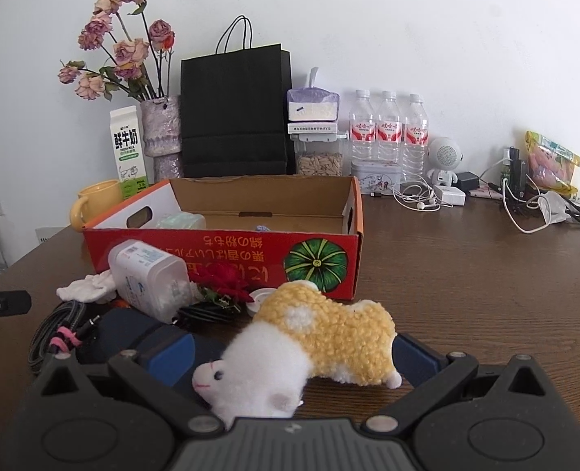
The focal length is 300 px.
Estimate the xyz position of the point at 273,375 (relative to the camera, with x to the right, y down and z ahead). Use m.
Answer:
(-0.009, 0.076, 0.153)

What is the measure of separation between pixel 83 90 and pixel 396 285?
74.8cm

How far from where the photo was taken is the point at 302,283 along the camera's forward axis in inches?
8.42

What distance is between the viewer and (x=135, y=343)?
196 mm

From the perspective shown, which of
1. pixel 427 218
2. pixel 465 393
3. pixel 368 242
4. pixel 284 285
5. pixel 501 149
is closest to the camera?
pixel 465 393

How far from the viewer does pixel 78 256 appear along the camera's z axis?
0.407m

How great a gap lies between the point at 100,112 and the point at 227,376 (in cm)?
98.4

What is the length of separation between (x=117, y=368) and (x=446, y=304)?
293 millimetres

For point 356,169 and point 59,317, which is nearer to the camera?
point 59,317

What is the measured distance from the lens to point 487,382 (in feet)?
0.225

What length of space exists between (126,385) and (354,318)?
14.8cm

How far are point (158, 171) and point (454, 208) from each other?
2.272 ft

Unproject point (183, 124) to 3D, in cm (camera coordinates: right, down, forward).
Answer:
(-25.0, -26.7, 65.7)

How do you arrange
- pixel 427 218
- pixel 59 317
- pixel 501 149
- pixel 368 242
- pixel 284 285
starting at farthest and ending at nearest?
pixel 501 149
pixel 427 218
pixel 368 242
pixel 59 317
pixel 284 285

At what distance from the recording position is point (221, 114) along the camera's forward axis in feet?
2.077

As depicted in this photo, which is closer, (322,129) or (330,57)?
(322,129)

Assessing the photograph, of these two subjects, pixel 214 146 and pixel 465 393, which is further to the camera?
pixel 214 146

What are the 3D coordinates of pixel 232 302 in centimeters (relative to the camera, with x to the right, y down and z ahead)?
(-5.0, 5.7, 25.4)

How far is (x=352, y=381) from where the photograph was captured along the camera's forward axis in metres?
0.175

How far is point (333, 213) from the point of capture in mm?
485

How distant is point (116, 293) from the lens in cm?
29.3

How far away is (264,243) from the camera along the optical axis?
0.899ft

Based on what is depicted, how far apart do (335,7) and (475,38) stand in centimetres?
35.1
